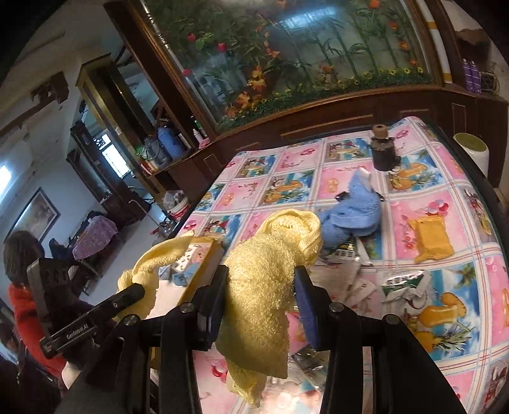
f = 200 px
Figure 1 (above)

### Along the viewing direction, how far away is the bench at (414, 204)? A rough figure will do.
0.3m

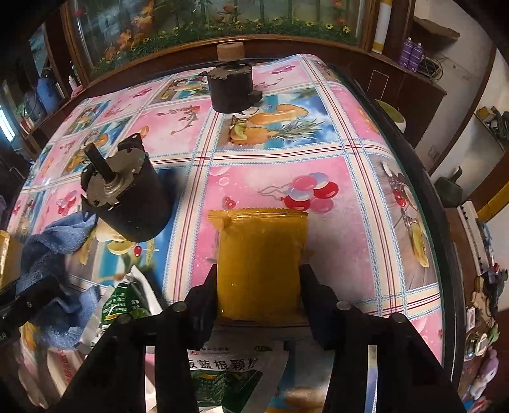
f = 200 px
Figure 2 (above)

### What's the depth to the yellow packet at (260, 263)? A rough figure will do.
0.1m

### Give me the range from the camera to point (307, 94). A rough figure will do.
0.2m

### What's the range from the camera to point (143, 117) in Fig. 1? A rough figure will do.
1.8m

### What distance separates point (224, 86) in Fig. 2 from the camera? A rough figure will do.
0.2m

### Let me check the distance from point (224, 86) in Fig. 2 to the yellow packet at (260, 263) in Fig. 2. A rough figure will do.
0.2m

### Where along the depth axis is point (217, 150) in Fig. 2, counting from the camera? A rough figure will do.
0.2m

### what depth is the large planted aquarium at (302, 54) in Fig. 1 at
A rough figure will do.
0.9m

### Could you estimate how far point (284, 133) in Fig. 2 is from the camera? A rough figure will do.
0.2m

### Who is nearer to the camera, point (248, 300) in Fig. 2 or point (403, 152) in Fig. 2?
point (248, 300) in Fig. 2

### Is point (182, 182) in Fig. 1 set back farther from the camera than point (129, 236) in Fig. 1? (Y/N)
N

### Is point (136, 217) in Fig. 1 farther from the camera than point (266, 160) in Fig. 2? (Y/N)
Y

